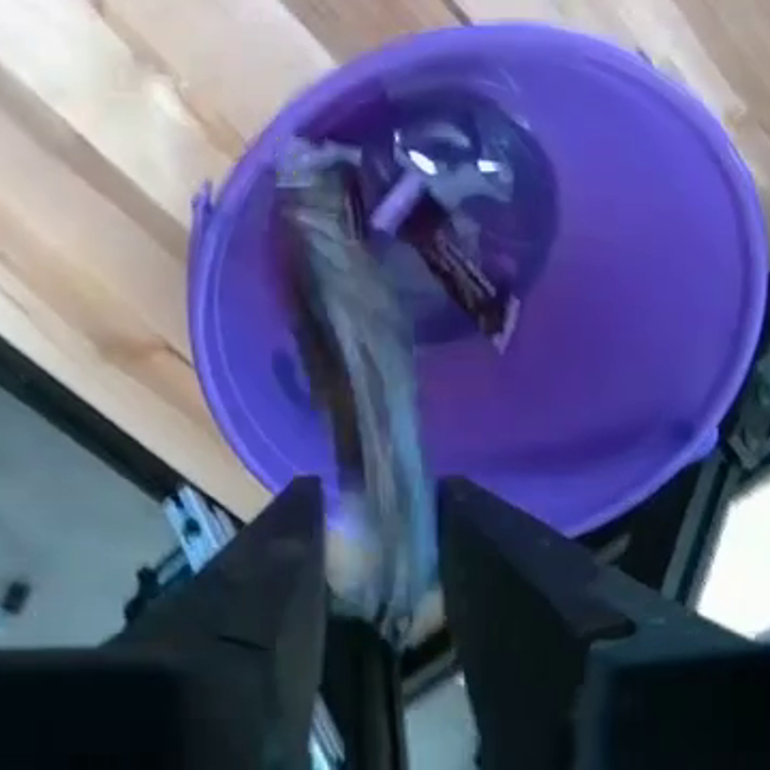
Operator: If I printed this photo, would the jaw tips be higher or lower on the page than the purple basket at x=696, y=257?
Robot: lower
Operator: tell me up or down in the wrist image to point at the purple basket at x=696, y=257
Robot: up
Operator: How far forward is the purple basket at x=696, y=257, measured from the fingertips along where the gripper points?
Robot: 3.5 inches
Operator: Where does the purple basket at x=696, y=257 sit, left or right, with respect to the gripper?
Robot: right
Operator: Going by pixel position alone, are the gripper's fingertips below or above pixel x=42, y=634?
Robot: above
